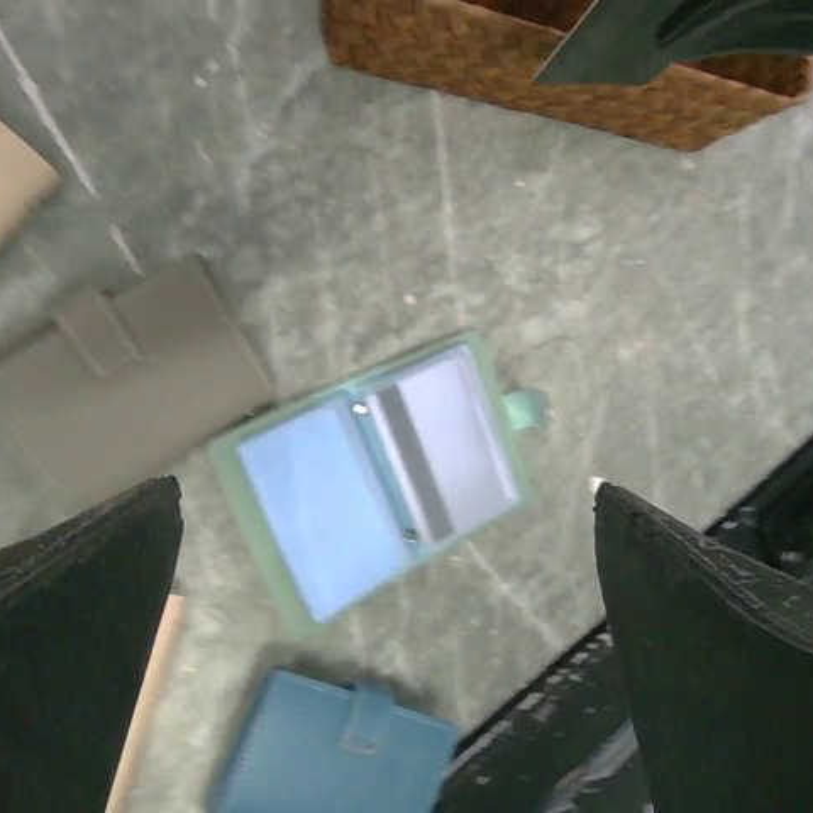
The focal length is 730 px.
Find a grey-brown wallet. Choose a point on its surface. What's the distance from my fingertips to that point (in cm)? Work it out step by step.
Where the fingertips would meet: pixel (384, 497), depth: about 14.9 cm
Grey-brown wallet: pixel (109, 393), depth: about 30.4 cm
Forward = object depth - fingertip depth = 30.4 - 14.9 = 15.5 cm
Right of the fingertips: about -12.1 cm
Down from the fingertips: about -2.5 cm
Distance = sqrt(forward^2 + right^2 + down^2) = sqrt(15.5^2 + (-12.1)^2 + (-2.5)^2) = 19.8 cm
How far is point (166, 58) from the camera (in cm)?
33.6
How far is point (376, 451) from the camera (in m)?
0.369
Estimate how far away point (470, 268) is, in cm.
40.4
